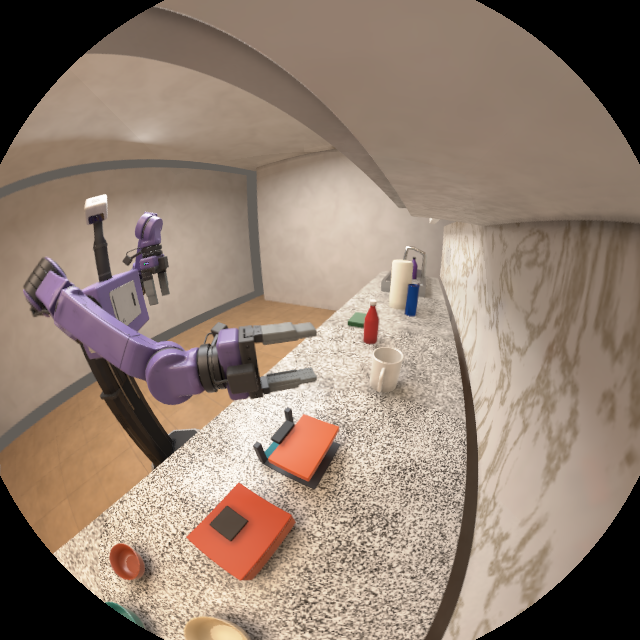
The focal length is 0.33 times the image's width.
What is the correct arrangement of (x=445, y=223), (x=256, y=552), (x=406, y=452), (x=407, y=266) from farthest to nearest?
(x=445, y=223) → (x=407, y=266) → (x=406, y=452) → (x=256, y=552)

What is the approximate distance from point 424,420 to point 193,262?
4073mm

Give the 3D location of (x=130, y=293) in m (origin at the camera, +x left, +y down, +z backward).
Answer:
(0.753, -0.105, -0.612)

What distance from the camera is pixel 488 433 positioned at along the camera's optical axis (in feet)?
1.043

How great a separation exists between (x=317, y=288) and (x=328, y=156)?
2253mm

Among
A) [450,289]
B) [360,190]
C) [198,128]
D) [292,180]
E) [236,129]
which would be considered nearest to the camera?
[450,289]

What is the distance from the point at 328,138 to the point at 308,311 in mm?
3533

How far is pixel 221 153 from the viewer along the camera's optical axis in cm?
226.6

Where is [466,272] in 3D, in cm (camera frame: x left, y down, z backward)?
(-69.2, -22.5, -83.2)

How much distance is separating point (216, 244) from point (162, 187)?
1.614 m

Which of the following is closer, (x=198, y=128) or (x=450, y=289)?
(x=450, y=289)

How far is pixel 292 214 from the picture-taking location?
333.8cm

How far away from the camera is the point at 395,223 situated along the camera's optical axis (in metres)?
2.693

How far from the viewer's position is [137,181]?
191.3 cm

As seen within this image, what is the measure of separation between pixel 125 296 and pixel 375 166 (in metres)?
0.891

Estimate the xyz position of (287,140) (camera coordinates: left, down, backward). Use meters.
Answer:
(0.446, -2.463, -2.194)

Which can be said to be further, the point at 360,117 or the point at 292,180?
the point at 292,180

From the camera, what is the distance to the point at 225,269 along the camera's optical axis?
4.075 m

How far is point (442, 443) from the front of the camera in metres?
0.399

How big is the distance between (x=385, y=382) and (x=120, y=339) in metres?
0.606

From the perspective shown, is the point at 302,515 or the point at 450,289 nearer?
the point at 302,515

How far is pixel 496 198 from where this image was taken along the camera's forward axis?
18.4cm

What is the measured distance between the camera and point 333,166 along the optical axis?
271.1 cm
